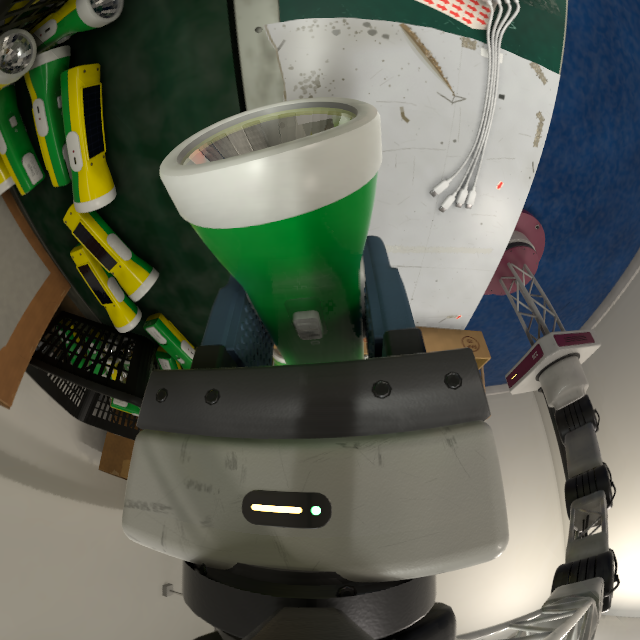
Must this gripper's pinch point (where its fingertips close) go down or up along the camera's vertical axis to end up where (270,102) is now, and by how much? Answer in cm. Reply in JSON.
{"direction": "up", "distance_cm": 18.9}

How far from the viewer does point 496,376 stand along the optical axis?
7.782ft

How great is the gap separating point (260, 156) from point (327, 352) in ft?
0.303

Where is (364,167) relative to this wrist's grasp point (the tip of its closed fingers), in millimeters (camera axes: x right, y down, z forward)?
(12, -10, -78)

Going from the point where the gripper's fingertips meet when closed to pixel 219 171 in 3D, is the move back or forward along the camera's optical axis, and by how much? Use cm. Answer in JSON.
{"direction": "back", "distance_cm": 8.8}

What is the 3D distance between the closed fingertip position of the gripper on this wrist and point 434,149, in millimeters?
233

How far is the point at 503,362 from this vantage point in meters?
2.149

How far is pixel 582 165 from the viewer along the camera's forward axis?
2.439 feet

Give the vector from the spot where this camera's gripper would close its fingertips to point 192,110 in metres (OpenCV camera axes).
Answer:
(-0.127, -0.192, 0.075)

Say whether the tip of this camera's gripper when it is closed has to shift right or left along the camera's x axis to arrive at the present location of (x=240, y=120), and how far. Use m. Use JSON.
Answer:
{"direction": "left", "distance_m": 0.023}

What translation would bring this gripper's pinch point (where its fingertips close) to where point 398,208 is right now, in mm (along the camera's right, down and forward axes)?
(97, -111, 174)

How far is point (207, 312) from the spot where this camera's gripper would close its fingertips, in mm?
377

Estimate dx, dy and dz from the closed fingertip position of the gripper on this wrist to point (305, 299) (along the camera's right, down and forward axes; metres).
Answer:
(-0.002, 0.015, -0.039)

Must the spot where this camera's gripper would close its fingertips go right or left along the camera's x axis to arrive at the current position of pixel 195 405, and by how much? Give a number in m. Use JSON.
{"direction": "left", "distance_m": 0.030}

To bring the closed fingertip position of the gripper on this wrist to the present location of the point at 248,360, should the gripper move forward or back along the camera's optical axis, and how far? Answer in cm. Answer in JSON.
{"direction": "back", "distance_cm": 3.5}

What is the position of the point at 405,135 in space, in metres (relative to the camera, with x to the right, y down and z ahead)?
(0.088, -0.190, 0.232)

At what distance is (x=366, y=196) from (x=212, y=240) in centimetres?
3.8

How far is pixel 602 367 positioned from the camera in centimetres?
145.9

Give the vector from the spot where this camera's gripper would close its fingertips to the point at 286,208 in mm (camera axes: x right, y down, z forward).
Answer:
(-3, 1, -80)

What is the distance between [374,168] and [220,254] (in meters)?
0.043
